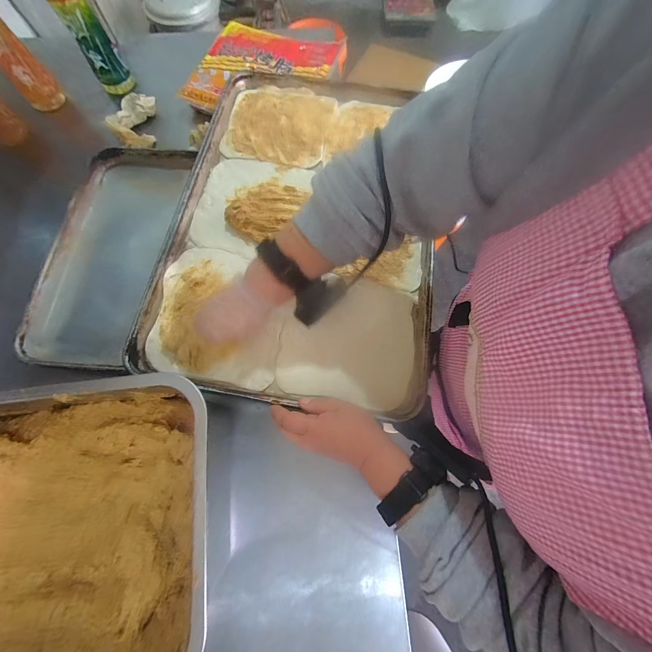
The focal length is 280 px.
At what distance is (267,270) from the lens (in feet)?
1.032

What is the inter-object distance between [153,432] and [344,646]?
0.352m

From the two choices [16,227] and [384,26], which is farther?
[384,26]

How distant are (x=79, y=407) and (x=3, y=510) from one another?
0.117m

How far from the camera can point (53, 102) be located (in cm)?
59.7

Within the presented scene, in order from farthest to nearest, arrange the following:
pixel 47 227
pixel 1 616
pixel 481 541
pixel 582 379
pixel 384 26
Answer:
1. pixel 384 26
2. pixel 47 227
3. pixel 1 616
4. pixel 481 541
5. pixel 582 379

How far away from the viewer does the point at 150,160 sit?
530 millimetres

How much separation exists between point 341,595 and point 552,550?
0.986 ft

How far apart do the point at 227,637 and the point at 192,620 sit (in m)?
0.179

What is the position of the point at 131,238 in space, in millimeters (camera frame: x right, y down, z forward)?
(-334, -150, 485)

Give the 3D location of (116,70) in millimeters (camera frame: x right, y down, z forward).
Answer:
(-438, -535, 591)

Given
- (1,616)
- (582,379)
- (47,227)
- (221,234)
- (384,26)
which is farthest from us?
(384,26)

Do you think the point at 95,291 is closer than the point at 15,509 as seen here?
No

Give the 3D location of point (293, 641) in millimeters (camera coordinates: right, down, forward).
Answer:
(-40, 391, 350)

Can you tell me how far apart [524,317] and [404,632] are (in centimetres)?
42.3

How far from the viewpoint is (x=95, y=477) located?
1.067 feet

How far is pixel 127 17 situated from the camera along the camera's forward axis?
1.220 m

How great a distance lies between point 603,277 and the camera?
0.145m

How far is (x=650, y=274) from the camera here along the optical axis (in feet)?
0.429

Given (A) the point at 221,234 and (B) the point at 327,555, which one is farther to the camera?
(A) the point at 221,234

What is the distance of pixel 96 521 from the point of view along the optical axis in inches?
12.29

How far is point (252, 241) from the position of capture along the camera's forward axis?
451 mm

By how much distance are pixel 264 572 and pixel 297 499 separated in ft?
0.300
